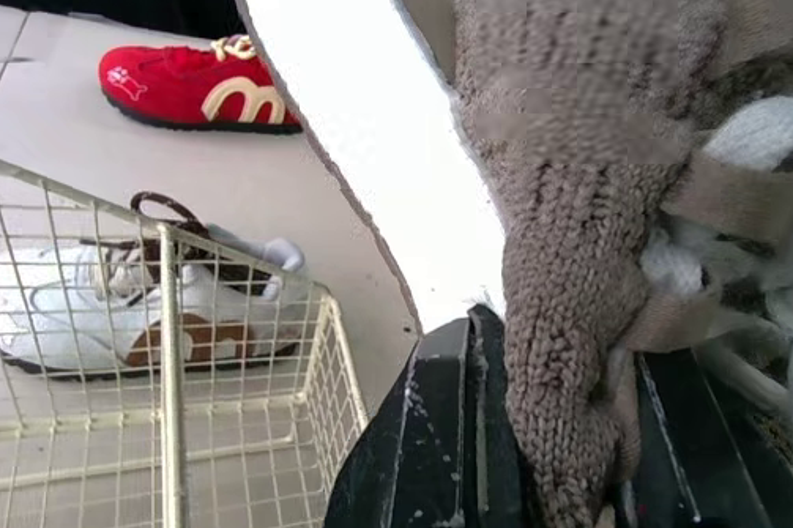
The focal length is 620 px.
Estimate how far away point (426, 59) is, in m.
0.105
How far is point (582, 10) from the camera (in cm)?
7.4
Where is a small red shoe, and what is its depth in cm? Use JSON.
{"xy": [177, 85], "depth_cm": 47.4}
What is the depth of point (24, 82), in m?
0.462
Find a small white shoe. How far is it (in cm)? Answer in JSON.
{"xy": [60, 325], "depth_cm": 28.1}
